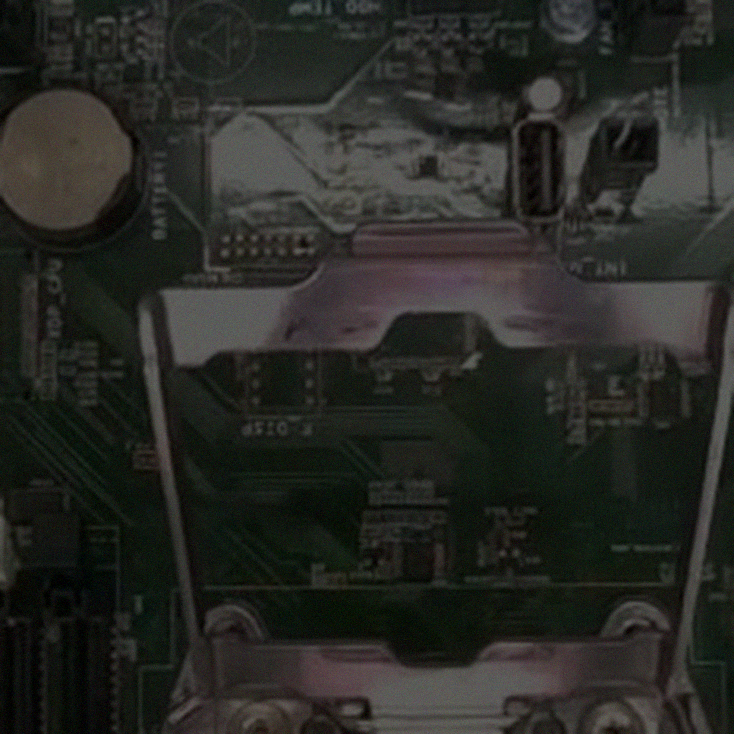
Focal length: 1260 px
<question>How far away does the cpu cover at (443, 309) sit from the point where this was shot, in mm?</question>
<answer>Around 174 millimeters.</answer>
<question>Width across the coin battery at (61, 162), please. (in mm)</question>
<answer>Around 22 millimeters.</answer>
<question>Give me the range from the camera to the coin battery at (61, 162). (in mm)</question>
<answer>Around 172 millimeters.</answer>
